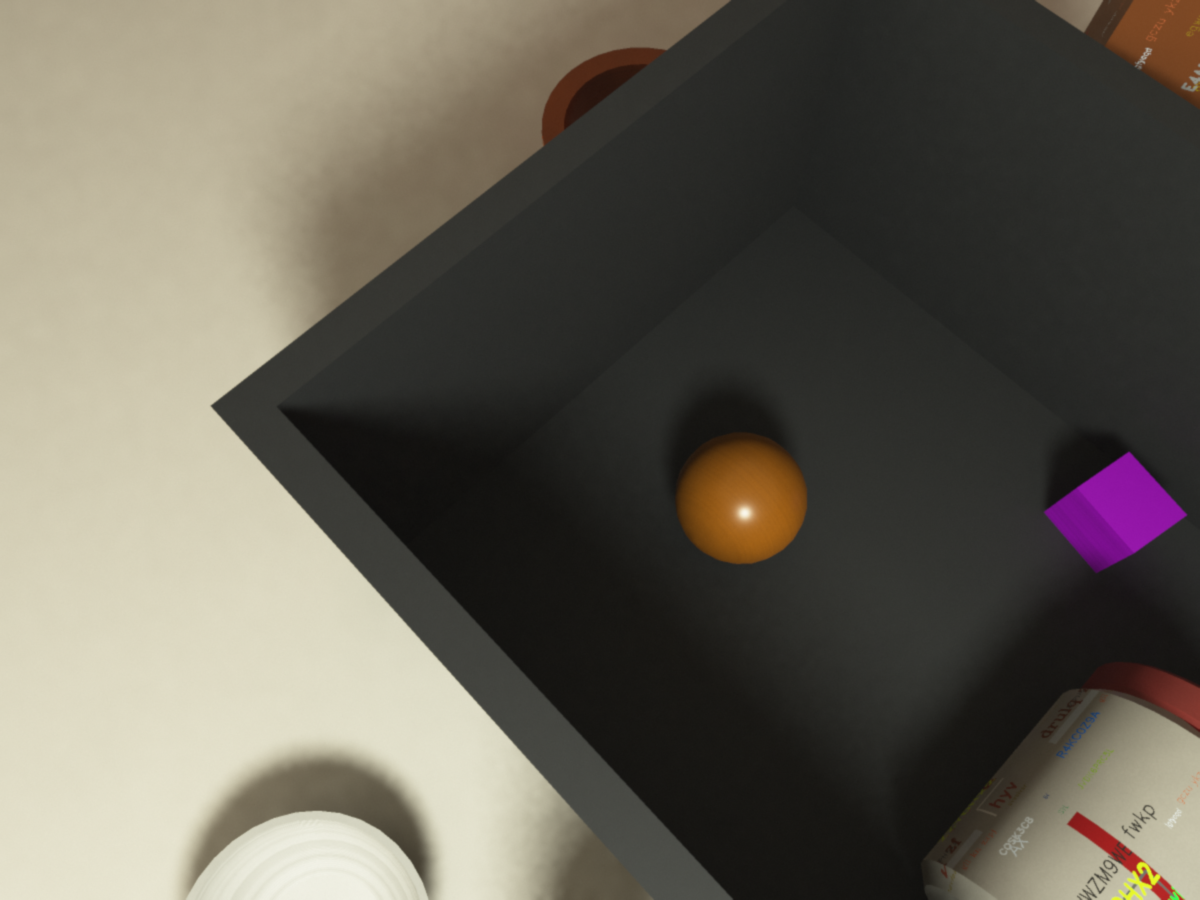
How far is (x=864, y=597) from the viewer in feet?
1.412

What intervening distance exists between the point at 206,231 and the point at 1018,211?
395mm

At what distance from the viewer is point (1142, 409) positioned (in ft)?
1.364

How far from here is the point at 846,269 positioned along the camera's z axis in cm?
49.3

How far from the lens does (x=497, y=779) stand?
1.333 feet

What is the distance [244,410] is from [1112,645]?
1.212 feet

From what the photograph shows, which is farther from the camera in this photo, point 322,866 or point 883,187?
point 883,187

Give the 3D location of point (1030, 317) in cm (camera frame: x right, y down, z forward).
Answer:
(19.2, -5.9, 42.9)

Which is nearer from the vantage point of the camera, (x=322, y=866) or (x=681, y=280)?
(x=322, y=866)

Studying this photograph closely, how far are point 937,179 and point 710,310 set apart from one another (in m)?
0.123

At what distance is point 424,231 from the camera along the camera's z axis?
0.507m

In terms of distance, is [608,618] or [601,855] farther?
[608,618]

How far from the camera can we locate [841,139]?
1.454 feet

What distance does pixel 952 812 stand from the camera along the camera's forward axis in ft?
1.303

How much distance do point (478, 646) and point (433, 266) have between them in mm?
120

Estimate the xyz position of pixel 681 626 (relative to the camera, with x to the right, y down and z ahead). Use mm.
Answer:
(36, 78, 426)

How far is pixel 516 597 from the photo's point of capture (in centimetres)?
43.2
